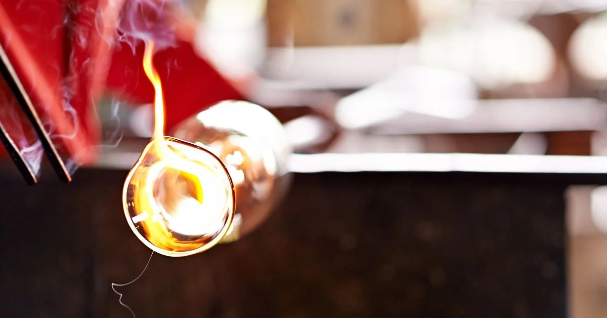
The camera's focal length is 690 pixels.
The nearer to the camera, of the molten glass blob at <245, 156> and point <11, 212>, is the molten glass blob at <245, 156>.
The molten glass blob at <245, 156> and point <11, 212> sit about 21.3 centimeters from each other.
Between point <149, 197> and point <50, 118>, the more distant from the lens is point <50, 118>.
Looking through the camera, point <183, 172> is about 41.4 centimeters away.
The segment joining point <50, 118> and point <183, 172> has a length of 16.7 centimeters.
